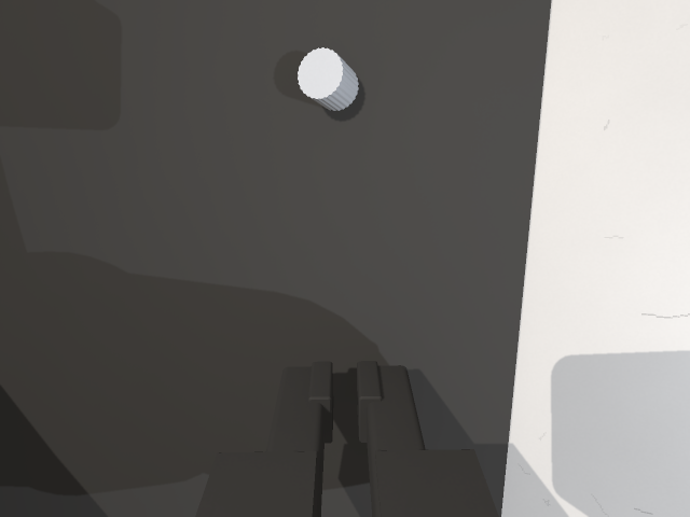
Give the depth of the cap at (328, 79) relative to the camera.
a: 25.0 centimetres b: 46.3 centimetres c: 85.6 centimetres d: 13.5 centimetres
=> d
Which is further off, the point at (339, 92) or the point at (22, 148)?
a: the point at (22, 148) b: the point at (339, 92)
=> a
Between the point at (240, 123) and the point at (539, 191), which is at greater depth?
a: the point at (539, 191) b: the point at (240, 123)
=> b
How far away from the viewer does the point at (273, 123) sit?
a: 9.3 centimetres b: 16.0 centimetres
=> b
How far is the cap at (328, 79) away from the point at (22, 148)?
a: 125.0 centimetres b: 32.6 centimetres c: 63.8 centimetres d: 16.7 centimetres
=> d
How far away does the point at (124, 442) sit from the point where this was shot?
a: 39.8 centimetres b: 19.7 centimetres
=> b
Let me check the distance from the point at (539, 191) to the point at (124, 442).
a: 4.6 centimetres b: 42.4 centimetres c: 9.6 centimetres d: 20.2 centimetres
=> d
